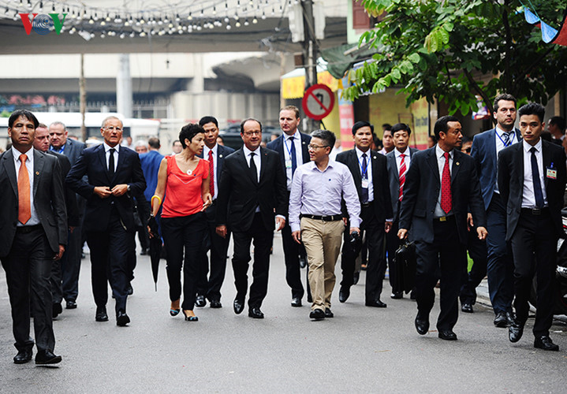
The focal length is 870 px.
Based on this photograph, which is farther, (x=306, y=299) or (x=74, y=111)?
(x=74, y=111)

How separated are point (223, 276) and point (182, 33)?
2048 centimetres

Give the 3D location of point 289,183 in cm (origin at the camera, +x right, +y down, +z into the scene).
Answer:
(8, -16, 1039)

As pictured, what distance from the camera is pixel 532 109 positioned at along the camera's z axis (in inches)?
301

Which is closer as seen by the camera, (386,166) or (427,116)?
(386,166)

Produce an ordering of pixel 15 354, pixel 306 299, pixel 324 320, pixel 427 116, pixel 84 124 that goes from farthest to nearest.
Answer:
pixel 84 124 → pixel 427 116 → pixel 306 299 → pixel 324 320 → pixel 15 354

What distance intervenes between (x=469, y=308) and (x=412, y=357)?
8.70ft

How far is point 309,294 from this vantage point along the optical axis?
33.6 ft

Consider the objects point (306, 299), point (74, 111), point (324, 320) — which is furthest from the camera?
point (74, 111)

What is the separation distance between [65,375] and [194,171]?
10.3ft

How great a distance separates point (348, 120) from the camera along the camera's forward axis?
25422 mm

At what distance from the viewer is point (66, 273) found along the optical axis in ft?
34.0

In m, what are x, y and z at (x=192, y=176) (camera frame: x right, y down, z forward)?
(-0.96, -0.21, 9.21)

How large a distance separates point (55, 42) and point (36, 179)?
24.0 metres

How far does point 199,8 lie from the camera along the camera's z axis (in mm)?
27328

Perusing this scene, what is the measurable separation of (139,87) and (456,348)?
53.6m

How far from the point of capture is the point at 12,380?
21.4 feet

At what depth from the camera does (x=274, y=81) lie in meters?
52.5

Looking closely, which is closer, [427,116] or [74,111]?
[427,116]

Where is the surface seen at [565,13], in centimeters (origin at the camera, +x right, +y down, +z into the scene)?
(294, -191, 909)

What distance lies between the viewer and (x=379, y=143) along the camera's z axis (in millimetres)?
18328

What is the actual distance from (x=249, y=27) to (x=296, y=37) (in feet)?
27.3

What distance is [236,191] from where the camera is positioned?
944cm
